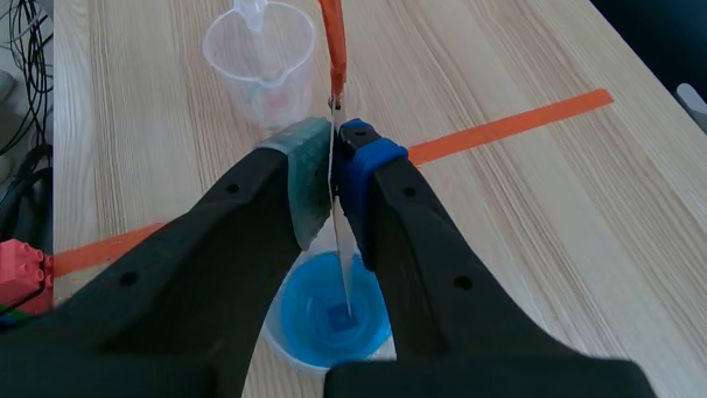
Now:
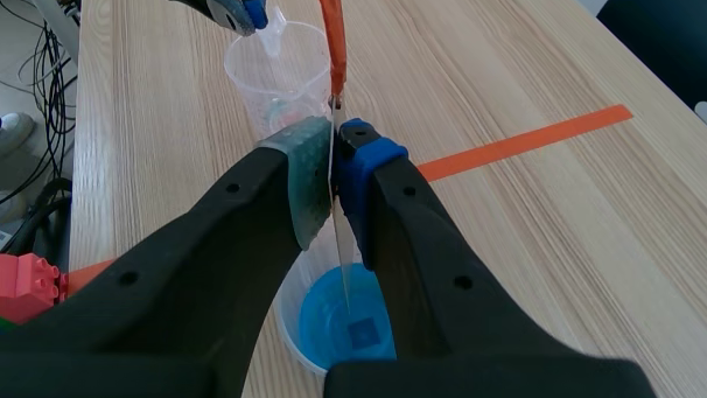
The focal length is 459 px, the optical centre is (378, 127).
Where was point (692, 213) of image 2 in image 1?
[663, 200]
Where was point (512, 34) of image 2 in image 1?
[500, 12]
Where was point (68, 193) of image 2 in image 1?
[51, 161]
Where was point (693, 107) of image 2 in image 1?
[674, 90]
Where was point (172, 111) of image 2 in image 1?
[152, 89]
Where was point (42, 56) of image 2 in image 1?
[18, 12]
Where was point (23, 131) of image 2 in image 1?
[3, 89]
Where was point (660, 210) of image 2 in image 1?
[634, 197]
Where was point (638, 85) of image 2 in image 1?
[622, 69]
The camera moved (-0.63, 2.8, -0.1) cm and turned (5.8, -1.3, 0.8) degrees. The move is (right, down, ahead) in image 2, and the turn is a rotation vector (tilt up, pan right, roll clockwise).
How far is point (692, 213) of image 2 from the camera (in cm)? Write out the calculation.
In image 1: (663, 200)
Lens distortion: small
Corrected for the turn = (663, 200) rotated by (-5.8, 1.3, -0.8) degrees = (685, 246)
Parallax in y = 246 - 213 = 33 px
Pixels from centre = 246 - 127 = 119 px
Depth = (focal length * move down - pixels from centre * move ahead) / parallax = (459 * 2.8 - 119 * (-0.1)) / 33 = (1285.2 - (-11.9)) / 33 = 1297.1 / 33 = 39.3 cm
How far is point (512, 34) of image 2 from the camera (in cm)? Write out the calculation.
In image 1: (500, 12)
Lens distortion: small
Corrected for the turn = (500, 12) rotated by (-5.8, 1.3, -0.8) degrees = (507, 58)
Parallax in y = 58 - 34 = 24 px
Pixels from centre = 58 - 127 = -69 px
Depth = (focal length * move down - pixels from centre * move ahead) / parallax = (459 * 2.8 - (-69) * (-0.1)) / 24 = (1285.2 - 6.9) / 24 = 1278.3 / 24 = 53.3 cm
